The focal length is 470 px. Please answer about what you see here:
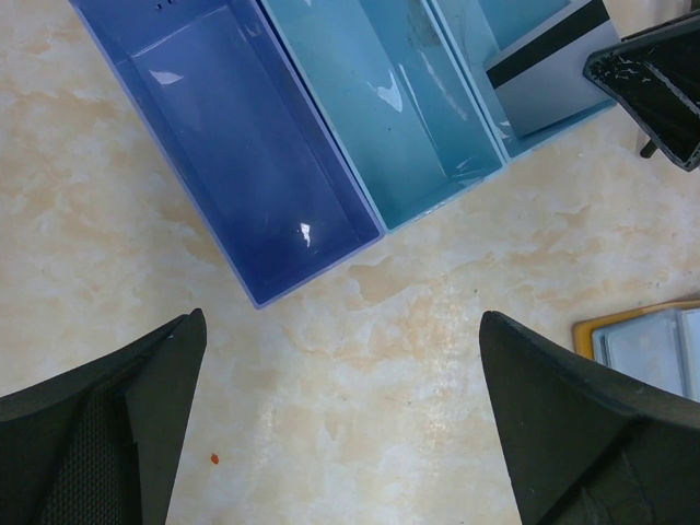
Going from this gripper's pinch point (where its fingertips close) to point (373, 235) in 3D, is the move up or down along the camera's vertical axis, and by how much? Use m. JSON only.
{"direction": "up", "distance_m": 0.033}

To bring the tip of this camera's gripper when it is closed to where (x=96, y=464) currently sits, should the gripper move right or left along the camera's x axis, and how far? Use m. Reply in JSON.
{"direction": "left", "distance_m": 0.043}

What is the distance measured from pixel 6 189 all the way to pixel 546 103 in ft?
1.085

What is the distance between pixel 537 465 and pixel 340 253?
0.533 ft

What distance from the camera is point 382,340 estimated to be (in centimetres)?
31.7

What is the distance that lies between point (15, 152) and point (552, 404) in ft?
1.016

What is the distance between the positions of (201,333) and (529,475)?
0.098 meters

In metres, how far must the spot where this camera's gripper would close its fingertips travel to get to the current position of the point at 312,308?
0.160

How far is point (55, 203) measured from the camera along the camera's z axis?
0.277m

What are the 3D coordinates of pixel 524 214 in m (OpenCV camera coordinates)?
(0.120, -0.033, 0.328)

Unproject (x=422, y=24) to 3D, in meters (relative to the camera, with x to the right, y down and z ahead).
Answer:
(0.038, -0.123, 0.245)

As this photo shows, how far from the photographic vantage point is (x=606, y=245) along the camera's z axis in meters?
0.341

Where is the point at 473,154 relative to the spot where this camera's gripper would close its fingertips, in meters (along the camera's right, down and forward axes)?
(0.071, -0.079, 0.114)

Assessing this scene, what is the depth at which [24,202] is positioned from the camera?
274mm

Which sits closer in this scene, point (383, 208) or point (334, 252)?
point (334, 252)

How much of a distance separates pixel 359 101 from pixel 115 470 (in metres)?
0.259

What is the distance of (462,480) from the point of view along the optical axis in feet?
1.097

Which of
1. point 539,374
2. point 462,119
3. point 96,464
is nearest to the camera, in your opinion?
point 96,464

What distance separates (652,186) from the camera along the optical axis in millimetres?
344

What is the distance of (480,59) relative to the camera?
0.311m

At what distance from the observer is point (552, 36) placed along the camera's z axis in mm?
266

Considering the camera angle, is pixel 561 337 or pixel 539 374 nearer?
pixel 539 374

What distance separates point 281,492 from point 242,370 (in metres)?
0.088

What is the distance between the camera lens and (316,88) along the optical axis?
295 millimetres

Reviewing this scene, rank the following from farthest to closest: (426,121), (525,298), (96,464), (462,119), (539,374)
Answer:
(525,298), (426,121), (462,119), (539,374), (96,464)

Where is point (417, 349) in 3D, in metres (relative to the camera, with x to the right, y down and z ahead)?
(0.045, 0.059, 0.322)
